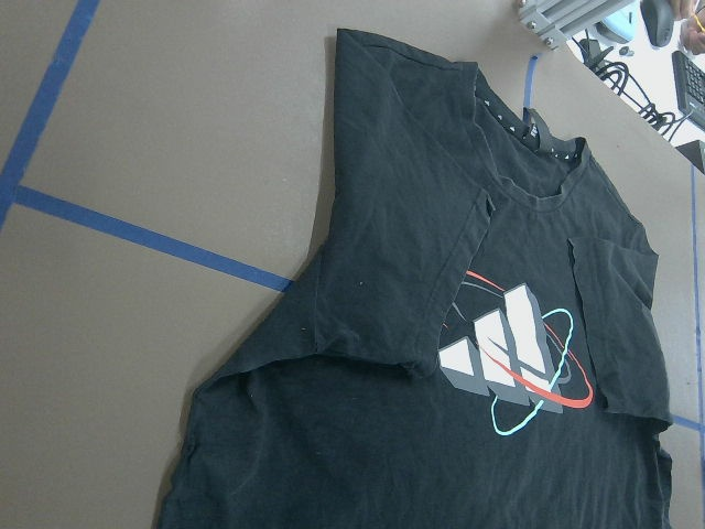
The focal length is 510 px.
Are the camera and the surface at (x=588, y=298) less than 0.4 meters apart?
a: Yes b: No
Answer: b
Give me the depth of the surface at (x=342, y=306).
a: 0.361 meters b: 0.187 meters c: 0.097 meters d: 0.698 meters
Answer: a
Find the distance between the surface at (x=104, y=410) and the camera.
a: 0.553 meters b: 0.272 meters
Answer: b
How much further from the lens than the surface at (x=305, y=355) is the surface at (x=674, y=228)?
a: 0.382 meters b: 0.784 meters
Answer: a
Along the camera's optical axis, how much farther is the surface at (x=687, y=376) than the surface at (x=419, y=336)?
a: 0.274 meters b: 0.452 meters
Answer: a
What is the direct line distance between the surface at (x=674, y=228) and the surface at (x=419, y=336)?
a: 2.215 meters b: 4.547 meters c: 1.079 meters d: 0.526 meters
Answer: d
Let me check the distance from the surface at (x=305, y=355) to the surface at (x=342, y=306).
a: 0.072 meters b: 0.046 meters
Answer: b
